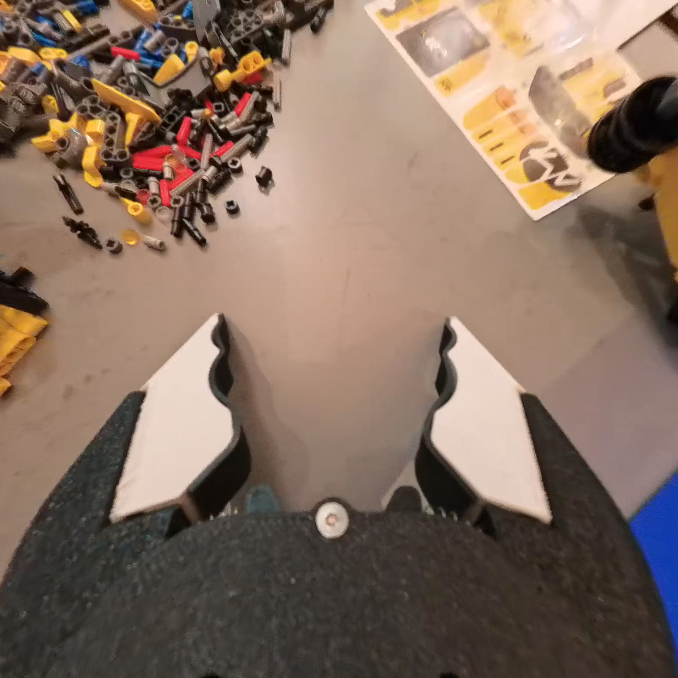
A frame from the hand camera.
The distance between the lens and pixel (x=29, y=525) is 12.4 centimetres.
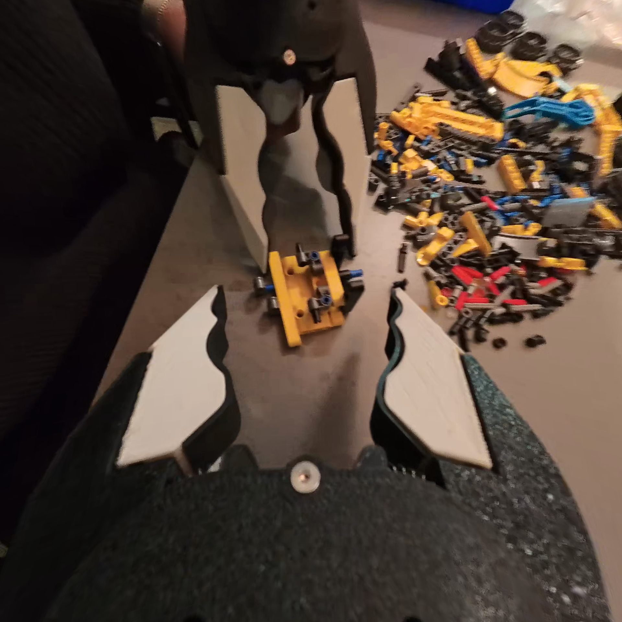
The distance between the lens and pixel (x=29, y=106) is 12.3 centimetres.
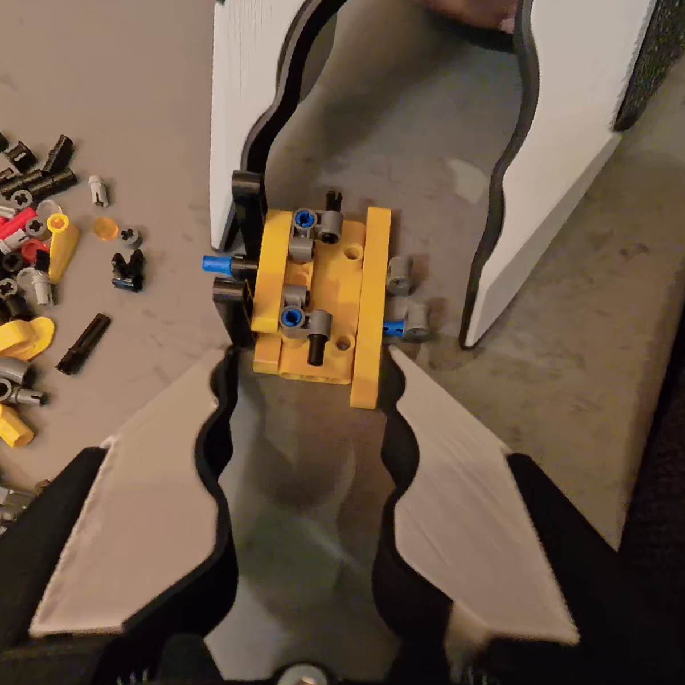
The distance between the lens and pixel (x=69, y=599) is 5.8 centimetres.
